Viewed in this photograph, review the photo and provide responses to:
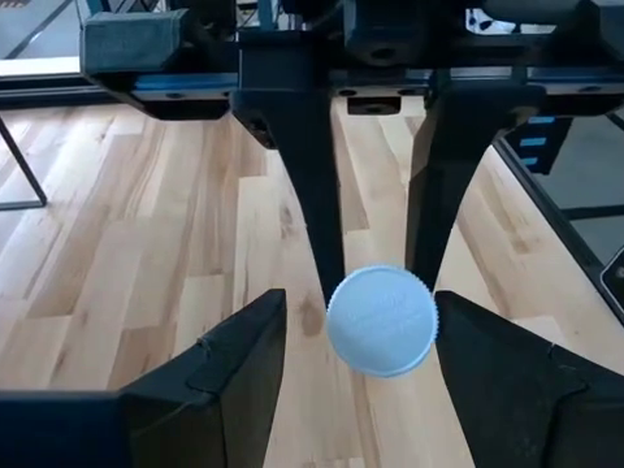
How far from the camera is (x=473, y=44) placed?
0.393ft

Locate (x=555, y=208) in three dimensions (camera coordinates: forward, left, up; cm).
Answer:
(43.1, -25.7, 2.7)

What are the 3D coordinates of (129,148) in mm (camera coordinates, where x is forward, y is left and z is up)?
(536, 228, 107)

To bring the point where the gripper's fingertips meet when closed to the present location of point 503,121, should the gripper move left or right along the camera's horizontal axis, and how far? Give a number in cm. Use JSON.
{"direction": "right", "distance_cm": 4.3}

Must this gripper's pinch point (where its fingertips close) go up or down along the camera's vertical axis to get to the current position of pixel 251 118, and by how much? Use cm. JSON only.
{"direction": "up", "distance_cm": 5.6}

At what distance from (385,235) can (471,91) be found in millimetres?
296

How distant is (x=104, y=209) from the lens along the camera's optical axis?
45.1 centimetres

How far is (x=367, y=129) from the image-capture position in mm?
554

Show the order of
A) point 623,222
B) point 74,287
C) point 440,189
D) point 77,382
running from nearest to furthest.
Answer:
point 440,189, point 77,382, point 74,287, point 623,222

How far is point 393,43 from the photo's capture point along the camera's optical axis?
0.360 feet

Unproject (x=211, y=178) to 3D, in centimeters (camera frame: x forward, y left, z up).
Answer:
(48.4, 11.4, 6.3)

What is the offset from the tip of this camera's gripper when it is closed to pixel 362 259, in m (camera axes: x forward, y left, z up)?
(0.280, -0.032, -0.003)

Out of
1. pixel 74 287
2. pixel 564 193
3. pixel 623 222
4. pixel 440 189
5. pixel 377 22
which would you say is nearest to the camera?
pixel 377 22

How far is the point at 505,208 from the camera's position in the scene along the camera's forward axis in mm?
435

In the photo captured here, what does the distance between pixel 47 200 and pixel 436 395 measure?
0.438 metres

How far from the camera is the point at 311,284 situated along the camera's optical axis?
0.371 metres

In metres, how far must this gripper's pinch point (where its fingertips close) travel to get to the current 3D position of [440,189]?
0.048

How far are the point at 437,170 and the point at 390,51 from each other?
1.50 inches

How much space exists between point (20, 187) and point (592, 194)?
6.588 feet

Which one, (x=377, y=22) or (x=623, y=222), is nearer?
(x=377, y=22)

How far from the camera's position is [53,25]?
3.228 meters

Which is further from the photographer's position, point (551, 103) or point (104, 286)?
point (104, 286)

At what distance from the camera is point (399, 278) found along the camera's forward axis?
0.098 m

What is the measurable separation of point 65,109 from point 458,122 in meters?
0.646

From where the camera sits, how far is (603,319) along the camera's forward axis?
33.3 cm

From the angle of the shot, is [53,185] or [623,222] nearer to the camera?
[53,185]

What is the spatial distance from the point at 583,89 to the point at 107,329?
1.155 feet
